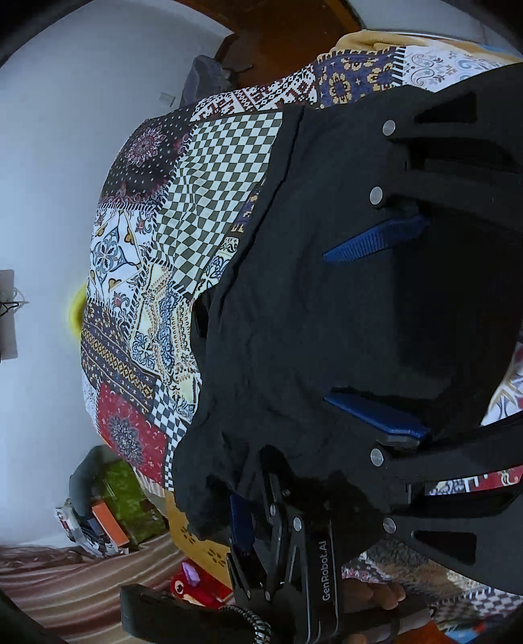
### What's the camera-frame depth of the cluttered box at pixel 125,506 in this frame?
37.5 inches

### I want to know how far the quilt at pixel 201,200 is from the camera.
11.4 inches

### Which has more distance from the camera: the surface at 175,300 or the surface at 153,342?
the surface at 153,342

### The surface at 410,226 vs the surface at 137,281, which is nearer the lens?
the surface at 410,226

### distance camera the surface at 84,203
31.4 inches

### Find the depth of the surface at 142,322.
14.4 inches

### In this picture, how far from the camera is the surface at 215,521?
6.3 inches

